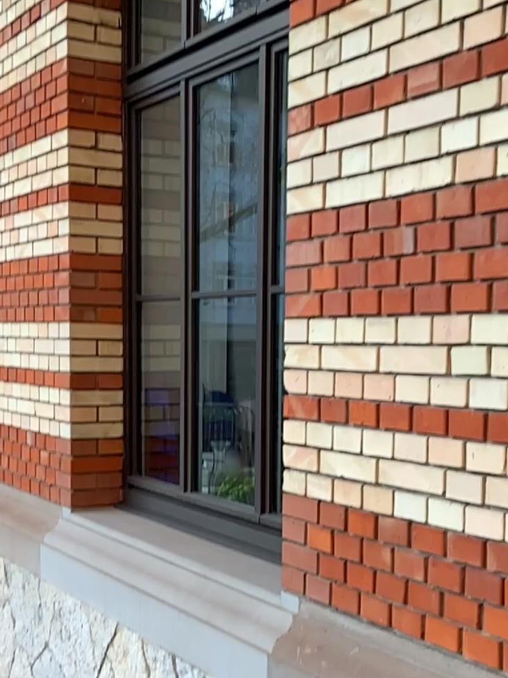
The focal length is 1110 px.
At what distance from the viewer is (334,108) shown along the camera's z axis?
2933 millimetres

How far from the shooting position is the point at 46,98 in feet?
16.0

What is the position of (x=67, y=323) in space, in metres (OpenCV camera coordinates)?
(-0.80, -0.06, 4.78)

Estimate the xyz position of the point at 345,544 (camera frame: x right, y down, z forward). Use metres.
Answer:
(0.24, 0.54, 2.90)

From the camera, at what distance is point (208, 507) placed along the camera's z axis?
4.19 meters

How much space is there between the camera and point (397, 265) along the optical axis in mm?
2713

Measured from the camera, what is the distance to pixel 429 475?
260cm

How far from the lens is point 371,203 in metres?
2.80

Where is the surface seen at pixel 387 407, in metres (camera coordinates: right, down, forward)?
(0.33, 0.17, 2.75)

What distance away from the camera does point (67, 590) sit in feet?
14.4

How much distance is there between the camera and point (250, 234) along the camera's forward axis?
387 cm

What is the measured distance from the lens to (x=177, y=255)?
4411mm
